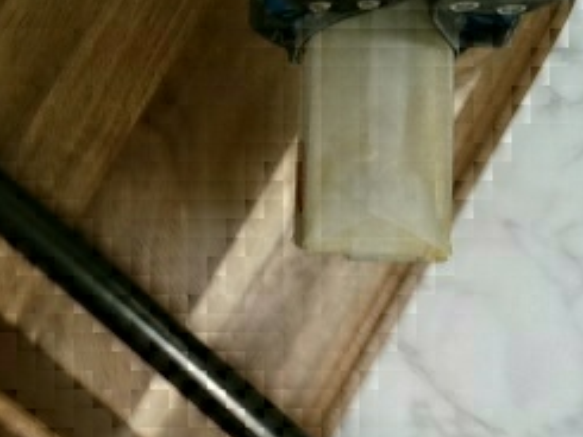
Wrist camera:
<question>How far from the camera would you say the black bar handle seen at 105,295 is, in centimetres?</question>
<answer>29.9 centimetres</answer>
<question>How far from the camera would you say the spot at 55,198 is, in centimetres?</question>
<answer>35.9 centimetres</answer>
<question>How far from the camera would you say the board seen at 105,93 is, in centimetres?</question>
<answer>36.3 centimetres</answer>
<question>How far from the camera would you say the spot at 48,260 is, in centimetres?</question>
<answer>29.7 centimetres</answer>
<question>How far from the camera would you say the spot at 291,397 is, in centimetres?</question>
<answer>37.6 centimetres</answer>
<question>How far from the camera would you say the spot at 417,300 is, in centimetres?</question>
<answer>40.3 centimetres</answer>
